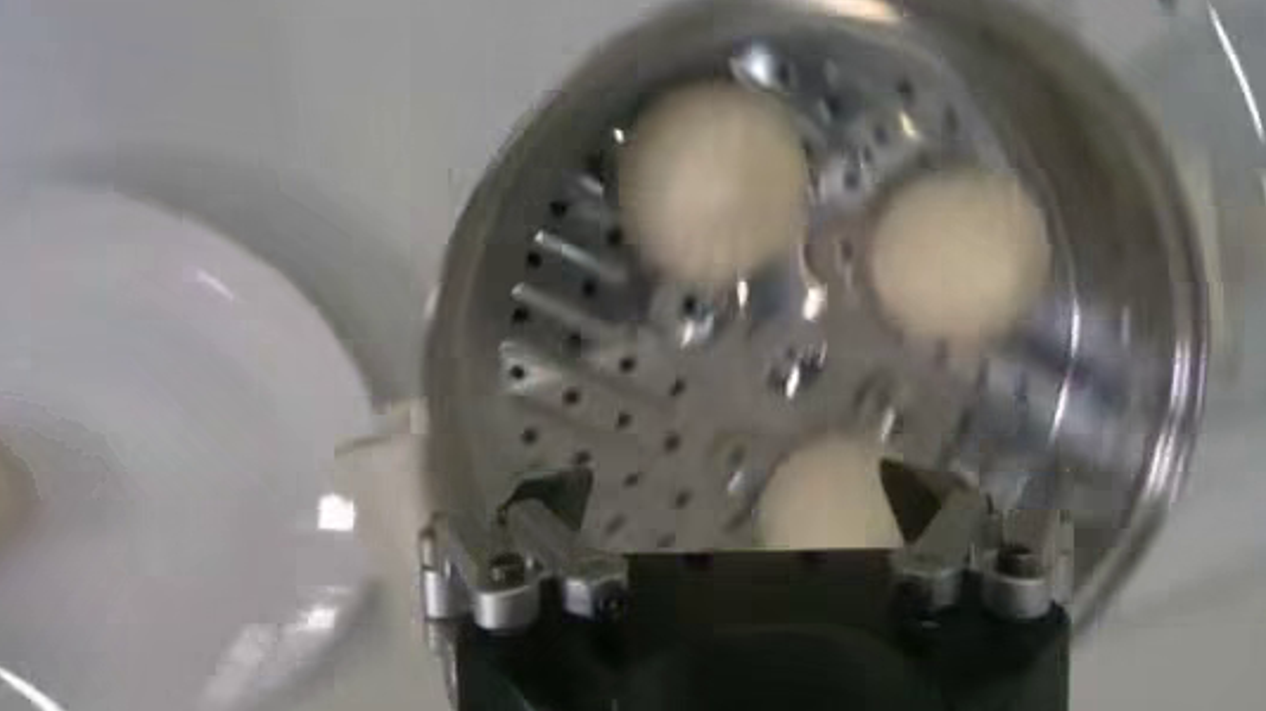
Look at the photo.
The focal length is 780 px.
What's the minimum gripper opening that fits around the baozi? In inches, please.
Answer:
Maybe 2.9 in.
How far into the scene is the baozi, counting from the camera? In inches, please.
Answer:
Somewhere near 11.3 in.
